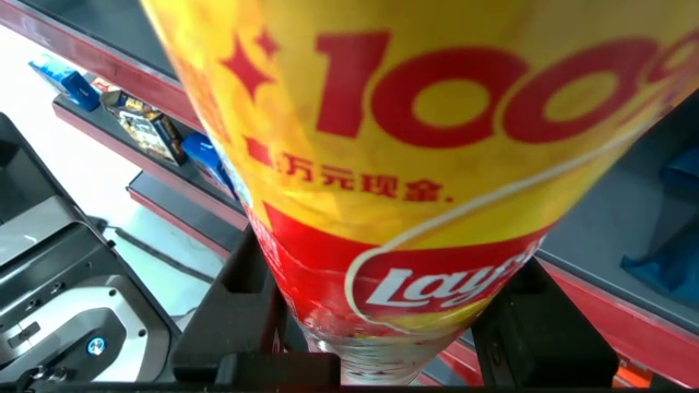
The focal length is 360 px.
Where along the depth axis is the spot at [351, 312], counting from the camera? About 7.4cm from the camera.
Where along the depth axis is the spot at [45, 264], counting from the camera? About 39.4cm from the camera.
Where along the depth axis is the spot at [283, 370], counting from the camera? About 6.7cm from the camera.
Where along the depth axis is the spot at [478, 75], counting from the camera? About 3.5cm from the camera.
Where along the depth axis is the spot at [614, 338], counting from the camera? About 25.2cm from the camera.
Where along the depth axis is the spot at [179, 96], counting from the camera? About 39.2cm from the camera.
